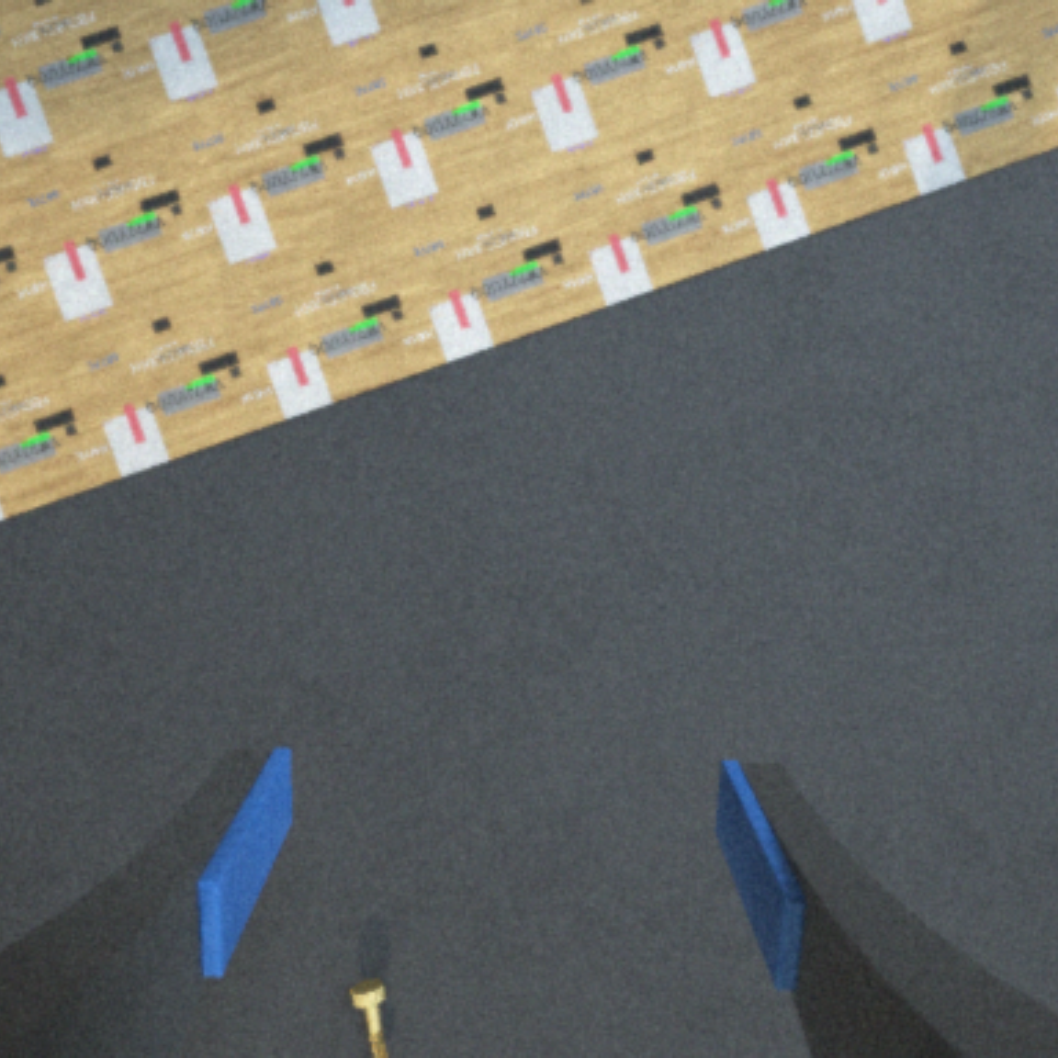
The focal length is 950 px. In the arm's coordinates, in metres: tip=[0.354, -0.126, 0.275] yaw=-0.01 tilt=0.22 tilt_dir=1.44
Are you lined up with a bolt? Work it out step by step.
Bolt: pixel (370, 1001)
Going straight down, the gripper lands at: (493, 630)
Gap right in the picture ≈ -0.042 m
Gap up in the picture ≈ -0.136 m
Picture right, in the arm's axes = (cos(yaw), sin(yaw)) = (cos(-0.01), sin(-0.01)) = (1.000, -0.010)
Picture up, in the arm's axes = (-sin(yaw), cos(yaw)) = (0.010, 1.000)
Move = gap right × picture right + gap up × picture up = -0.042 × (1.000, -0.010) + (-0.136) × (0.010, 1.000) = (-0.043, -0.136) m
Goal = tip + move = (0.354, -0.126) + (-0.043, -0.136) = (0.311, -0.262) m
Distance to move = √((-0.043)² + (-0.136)²) = 0.143 m
Lined up (within 0.02 m)? 0.143 ≥ 0.02, so no
